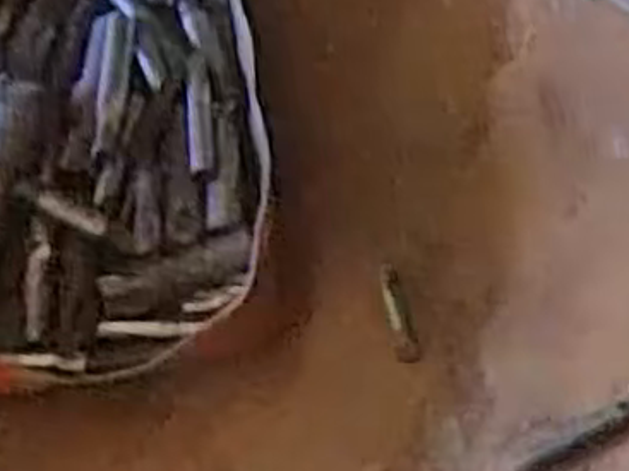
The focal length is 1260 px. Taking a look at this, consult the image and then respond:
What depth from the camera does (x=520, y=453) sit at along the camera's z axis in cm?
45.9

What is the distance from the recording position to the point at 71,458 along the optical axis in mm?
468

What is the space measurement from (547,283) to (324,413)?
0.342 feet

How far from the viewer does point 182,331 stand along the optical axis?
488mm

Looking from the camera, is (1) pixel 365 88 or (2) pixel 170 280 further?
(1) pixel 365 88

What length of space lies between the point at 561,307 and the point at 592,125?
0.088 m

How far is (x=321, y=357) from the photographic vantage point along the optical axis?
0.479 meters

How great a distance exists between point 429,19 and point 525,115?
0.067 metres

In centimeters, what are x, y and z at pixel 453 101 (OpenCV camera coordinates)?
(6.0, -5.8, 54.7)

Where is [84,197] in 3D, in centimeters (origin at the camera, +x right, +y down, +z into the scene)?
(-8.9, -1.4, 50.5)

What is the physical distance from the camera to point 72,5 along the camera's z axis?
56.6cm

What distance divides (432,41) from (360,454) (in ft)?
0.648

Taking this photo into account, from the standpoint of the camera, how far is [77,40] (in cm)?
56.5

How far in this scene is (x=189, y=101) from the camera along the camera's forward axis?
0.532 metres

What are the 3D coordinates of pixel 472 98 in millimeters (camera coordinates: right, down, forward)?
(69, -60, 549)

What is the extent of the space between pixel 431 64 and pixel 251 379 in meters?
0.172

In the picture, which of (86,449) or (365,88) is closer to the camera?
(86,449)

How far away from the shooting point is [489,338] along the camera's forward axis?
1.594 ft

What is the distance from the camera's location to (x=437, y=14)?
572mm

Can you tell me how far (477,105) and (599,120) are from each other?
0.173 feet

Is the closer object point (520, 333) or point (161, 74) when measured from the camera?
point (520, 333)
